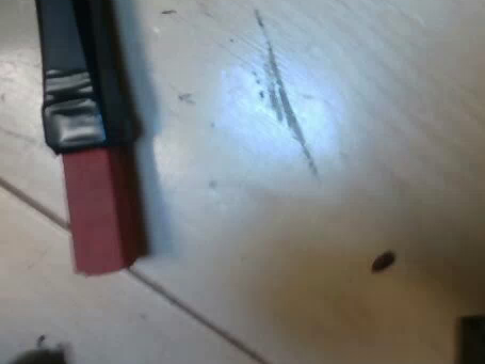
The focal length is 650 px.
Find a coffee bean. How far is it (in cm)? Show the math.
Pixel: (383, 260)
Endpoints: (371, 269), (396, 254)
Size in pixels = sqrt((396 - 371)^2 + (269 - 254)^2) = 29 px
True size ≈ 1.1 cm
Depth = focal length * true size / size in pixels = 650 * 1.1 / 29 = 24.7 cm
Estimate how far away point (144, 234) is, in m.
0.27
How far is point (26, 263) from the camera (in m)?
0.28
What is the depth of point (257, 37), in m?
0.25
